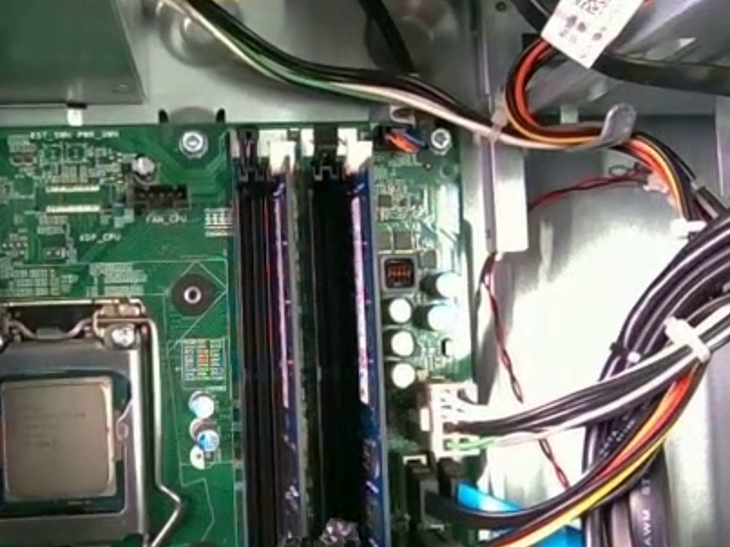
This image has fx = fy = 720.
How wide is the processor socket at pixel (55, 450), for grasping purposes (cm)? 3.0
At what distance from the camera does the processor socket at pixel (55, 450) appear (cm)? 19.4
